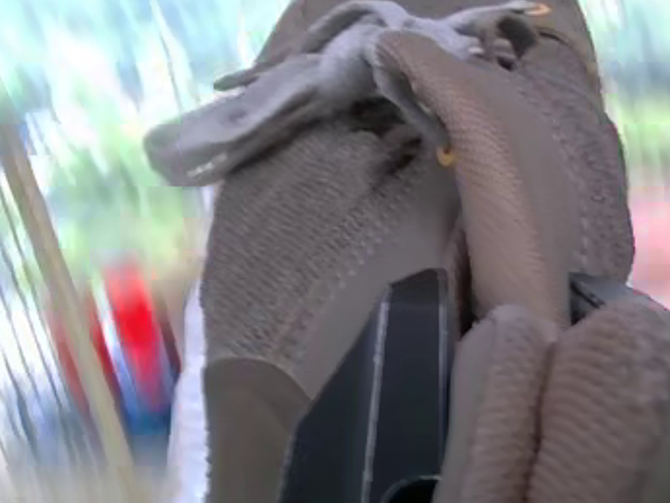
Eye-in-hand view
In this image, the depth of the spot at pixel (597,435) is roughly six centimetres.
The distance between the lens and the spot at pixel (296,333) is eleven centimetres.
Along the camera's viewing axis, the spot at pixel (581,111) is thirteen centimetres out.
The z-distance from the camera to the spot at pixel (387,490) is six centimetres.
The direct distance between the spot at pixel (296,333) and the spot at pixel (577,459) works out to six centimetres.
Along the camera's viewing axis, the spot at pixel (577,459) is six centimetres out.
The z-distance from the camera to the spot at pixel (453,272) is ten centimetres.
